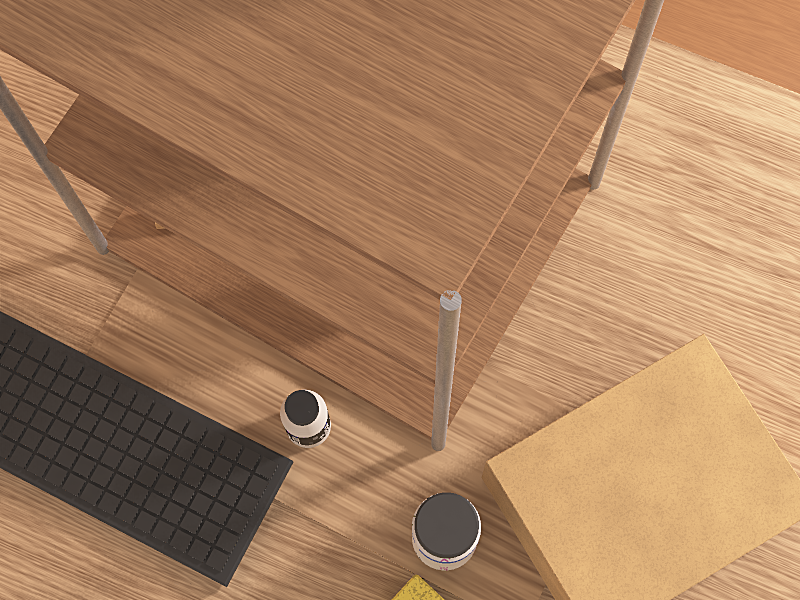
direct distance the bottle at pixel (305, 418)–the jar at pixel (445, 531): 0.16 m.
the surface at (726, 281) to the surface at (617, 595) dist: 0.35 m.
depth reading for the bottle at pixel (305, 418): 1.36 m.
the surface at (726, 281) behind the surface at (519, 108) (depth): 0.51 m.
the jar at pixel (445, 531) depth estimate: 1.32 m.
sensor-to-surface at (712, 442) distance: 1.34 m.
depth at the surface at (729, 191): 1.51 m.
